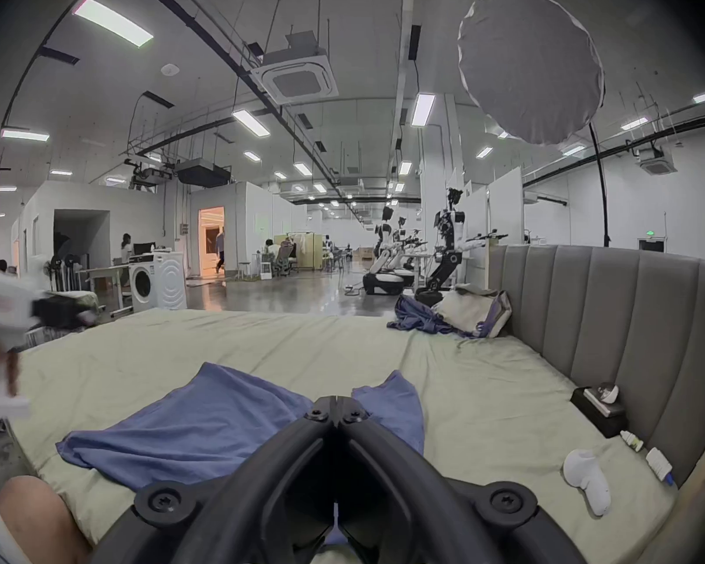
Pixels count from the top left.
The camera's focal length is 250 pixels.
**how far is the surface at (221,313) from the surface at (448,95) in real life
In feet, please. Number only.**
24.9

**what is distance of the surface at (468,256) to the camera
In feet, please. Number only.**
12.7

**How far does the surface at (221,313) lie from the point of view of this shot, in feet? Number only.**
3.9

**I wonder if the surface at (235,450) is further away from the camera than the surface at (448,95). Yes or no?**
No.

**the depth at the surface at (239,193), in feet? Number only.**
21.8

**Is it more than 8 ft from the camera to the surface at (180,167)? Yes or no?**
Yes.

